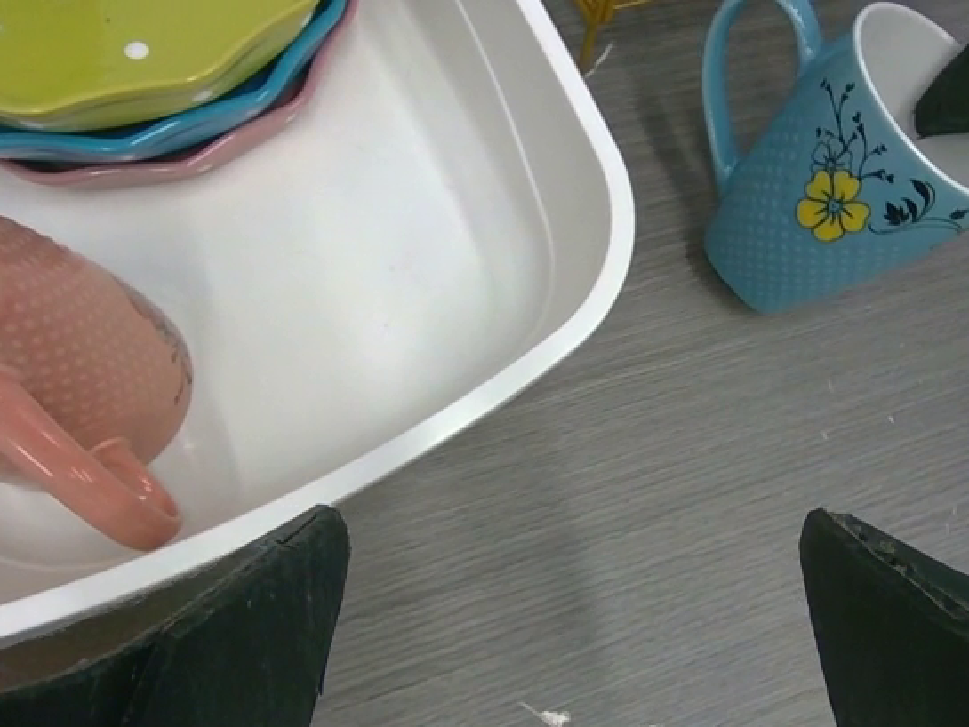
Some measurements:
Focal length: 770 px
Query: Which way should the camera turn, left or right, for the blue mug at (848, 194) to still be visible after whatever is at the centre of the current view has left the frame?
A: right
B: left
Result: A
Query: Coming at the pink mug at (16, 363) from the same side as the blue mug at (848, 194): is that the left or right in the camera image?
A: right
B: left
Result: A
